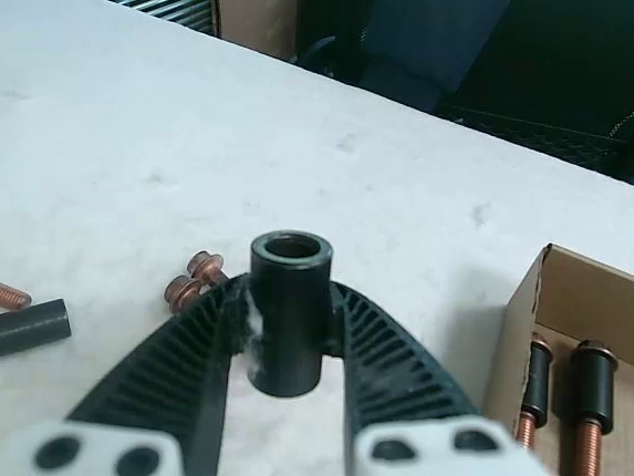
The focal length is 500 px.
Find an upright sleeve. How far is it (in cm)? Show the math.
Position in the image: (291, 322)
Edge pixels: (282, 396), (295, 230)
Apparent size = sqrt((295 - 282)^2 + (396 - 230)^2) = 167 px
True size ≈ 4.3 cm
Distance from the camera = focal length * true size / apparent size = 500 * 4.3 / 167 = 12.9 cm
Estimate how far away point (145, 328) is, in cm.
23.8
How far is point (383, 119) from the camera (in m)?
0.44
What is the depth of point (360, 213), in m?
0.33
